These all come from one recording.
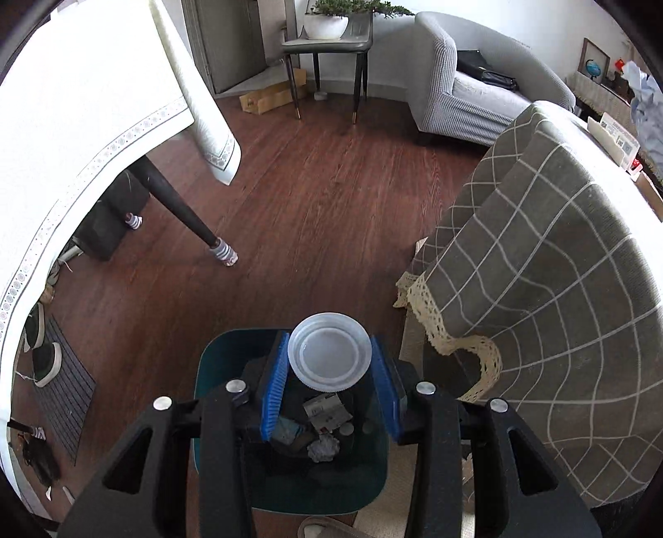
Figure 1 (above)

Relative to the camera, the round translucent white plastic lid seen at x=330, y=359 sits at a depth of 12.3 cm.
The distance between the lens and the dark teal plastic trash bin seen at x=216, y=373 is 29.6 cm.
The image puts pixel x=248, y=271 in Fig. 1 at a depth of 67.5 cm.
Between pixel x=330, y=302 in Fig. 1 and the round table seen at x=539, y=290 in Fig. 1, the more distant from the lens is pixel x=330, y=302 in Fig. 1.
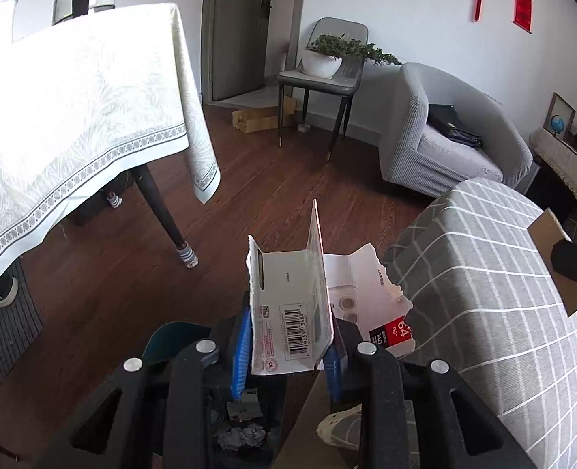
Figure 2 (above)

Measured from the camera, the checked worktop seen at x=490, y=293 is 15.1 cm away.
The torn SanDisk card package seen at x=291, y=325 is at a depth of 12.5 cm.
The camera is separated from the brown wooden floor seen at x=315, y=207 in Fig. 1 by 79.0 cm.
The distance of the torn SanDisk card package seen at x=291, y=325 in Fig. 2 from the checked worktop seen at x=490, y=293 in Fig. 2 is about 16.6 cm.
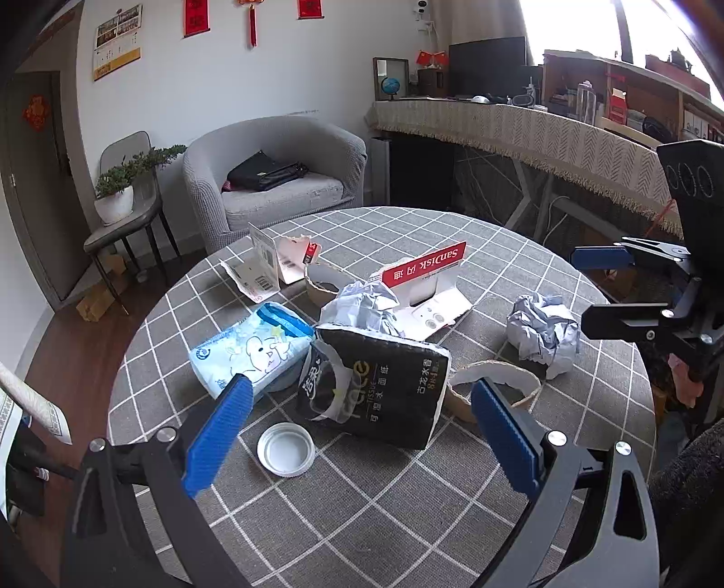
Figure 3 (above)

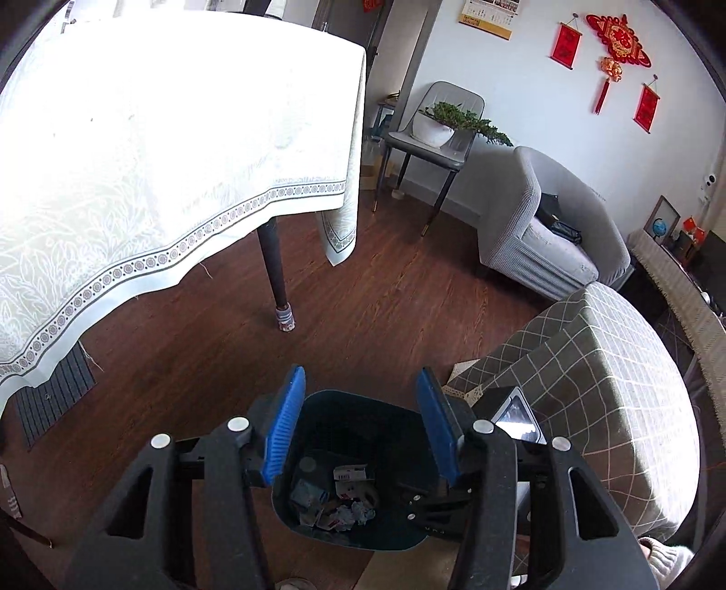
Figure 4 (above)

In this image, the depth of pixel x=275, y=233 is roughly 56.4 cm.
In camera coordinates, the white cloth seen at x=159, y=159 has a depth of 17.3 cm.
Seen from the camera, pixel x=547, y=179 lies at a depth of 120.1 cm.
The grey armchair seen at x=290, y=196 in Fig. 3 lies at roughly 97.1 cm from the camera.
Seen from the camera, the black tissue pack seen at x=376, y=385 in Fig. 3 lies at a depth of 12.9 cm.
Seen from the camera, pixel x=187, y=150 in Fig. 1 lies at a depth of 108.4 cm.
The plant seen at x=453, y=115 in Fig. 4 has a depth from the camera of 103.7 cm.
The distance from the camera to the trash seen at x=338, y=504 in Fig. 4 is 47.6 cm.
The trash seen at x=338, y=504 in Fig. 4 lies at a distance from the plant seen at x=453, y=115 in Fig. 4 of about 148.6 cm.
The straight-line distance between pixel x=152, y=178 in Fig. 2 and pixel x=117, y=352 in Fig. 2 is 48.7 cm.
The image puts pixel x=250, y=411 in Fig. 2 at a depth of 46.0 cm.
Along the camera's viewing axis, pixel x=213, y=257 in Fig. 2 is 79.6 cm out.
